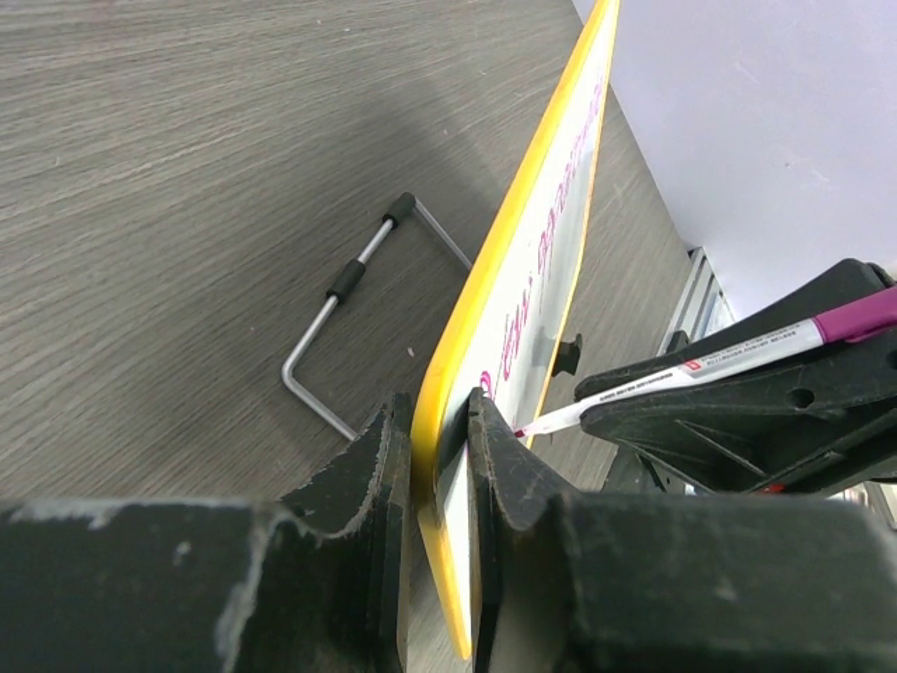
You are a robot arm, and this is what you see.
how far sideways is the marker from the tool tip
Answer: 14.9cm to the right.
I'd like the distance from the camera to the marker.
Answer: About 18.9cm.
